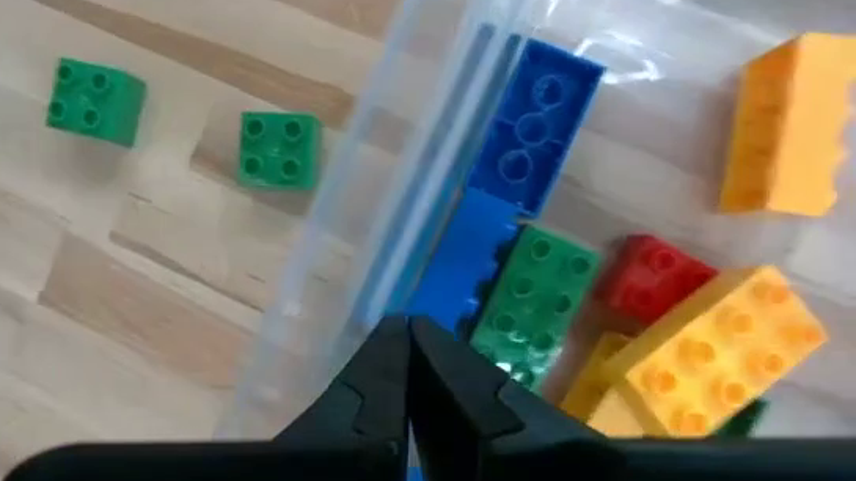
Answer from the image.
If this photo were turned upside down, would the orange block at pixel (795, 107) show up to the right or left of the small blue block at pixel (553, 84)?
Left

To push the small blue block at pixel (553, 84) toward the orange block at pixel (795, 107), which side of the small blue block at pixel (553, 84) does my hand go on, left or right, from the camera's view?
Left

Ranking the objects by how close they appear to the image's bottom edge, closest first, does the small yellow block at pixel (727, 341) rank above the orange block at pixel (795, 107)?
Yes

With x increasing rightward in the image, would sorting the list [the small yellow block at pixel (727, 341), the green block at pixel (96, 102)] by descending x leave it unchanged?
Yes

